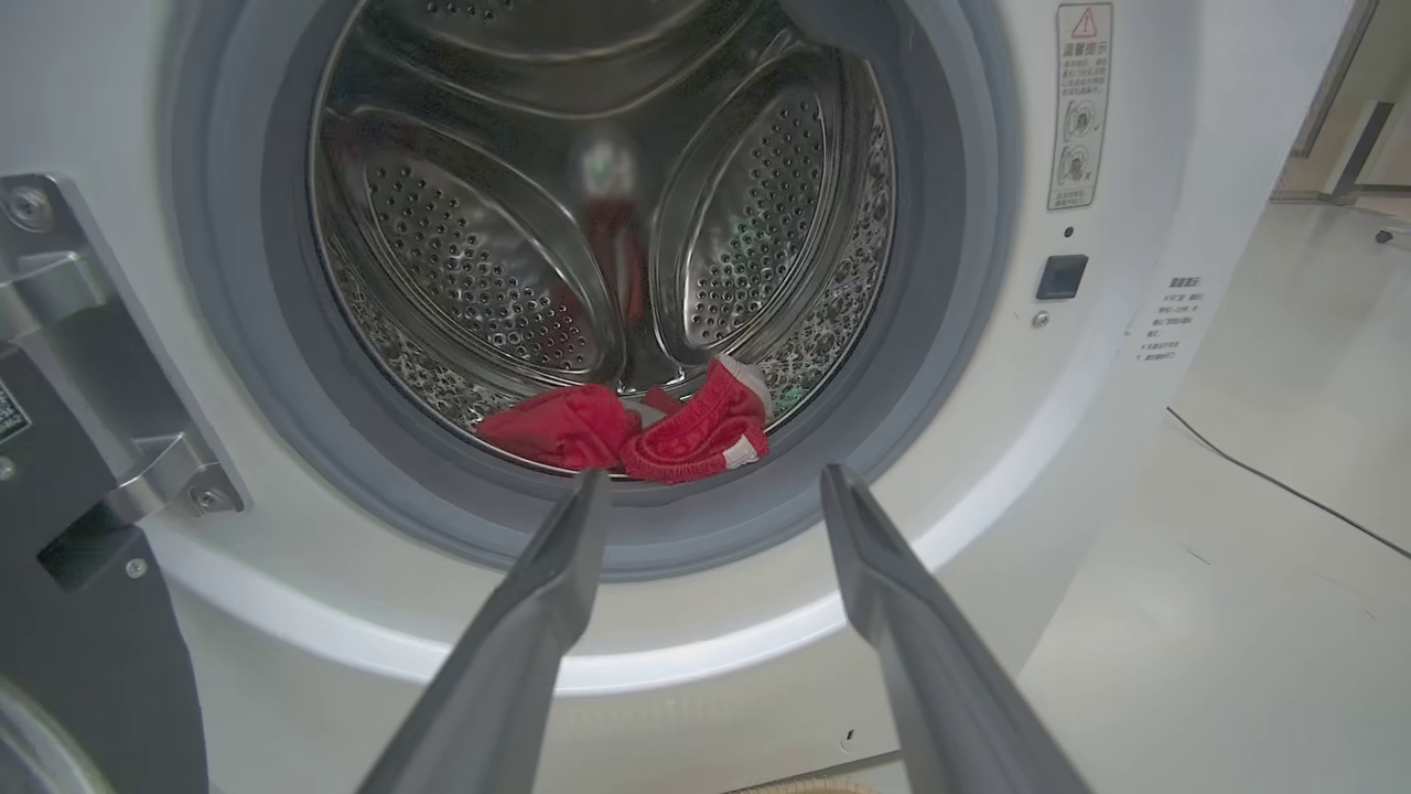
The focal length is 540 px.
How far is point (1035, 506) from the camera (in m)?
0.283
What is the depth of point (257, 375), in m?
0.175
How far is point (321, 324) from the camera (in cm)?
19.5
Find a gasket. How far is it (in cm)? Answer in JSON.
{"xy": [254, 365], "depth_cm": 17.3}
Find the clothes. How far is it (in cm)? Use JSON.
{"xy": [661, 436], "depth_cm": 31.4}
